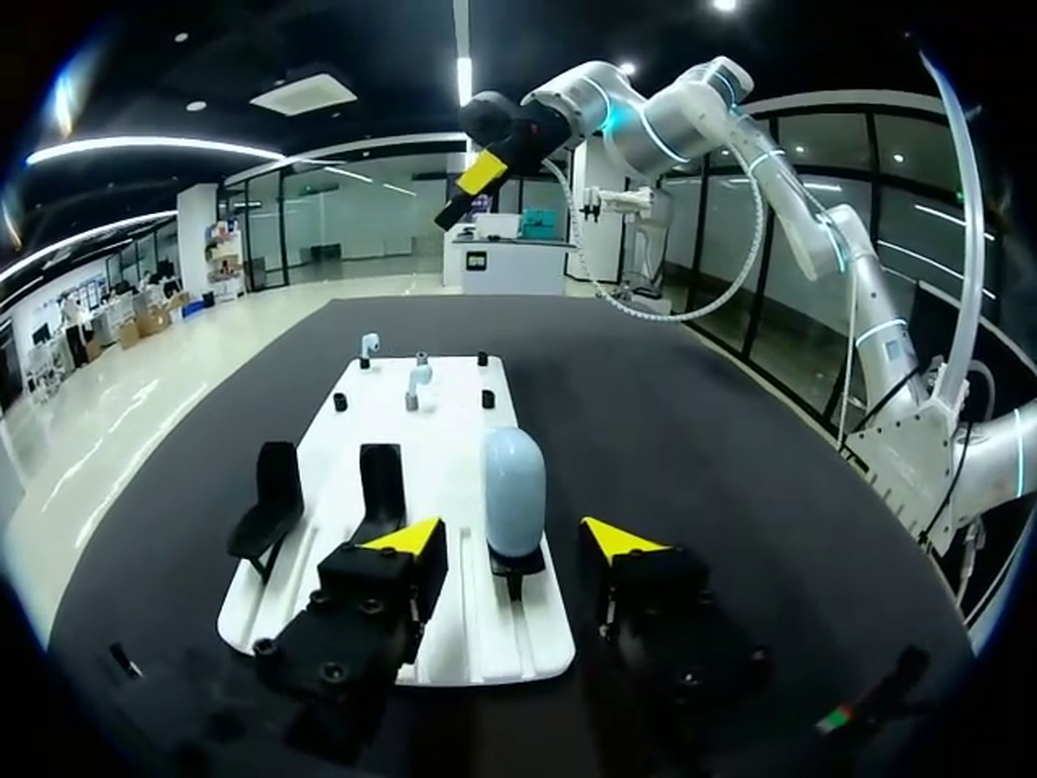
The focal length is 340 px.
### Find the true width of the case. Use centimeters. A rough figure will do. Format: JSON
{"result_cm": 2}

